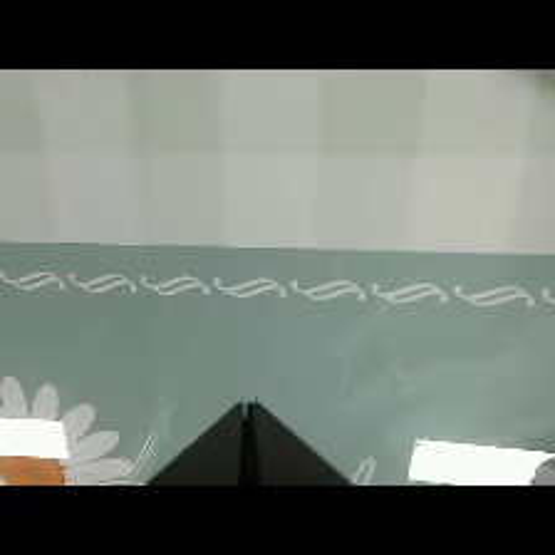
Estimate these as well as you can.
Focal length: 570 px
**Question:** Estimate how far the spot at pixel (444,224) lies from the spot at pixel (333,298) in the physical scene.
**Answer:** about 59 mm

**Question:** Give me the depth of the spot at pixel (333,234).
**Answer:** about 255 mm

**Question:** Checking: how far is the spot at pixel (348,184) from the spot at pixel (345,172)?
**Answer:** about 5 mm

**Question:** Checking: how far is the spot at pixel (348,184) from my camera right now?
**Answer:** about 246 mm

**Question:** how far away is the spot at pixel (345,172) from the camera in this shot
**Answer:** about 244 mm

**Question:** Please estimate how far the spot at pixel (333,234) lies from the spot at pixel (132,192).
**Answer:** about 94 mm

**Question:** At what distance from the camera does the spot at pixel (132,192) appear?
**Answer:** about 261 mm

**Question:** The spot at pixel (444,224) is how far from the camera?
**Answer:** about 246 mm

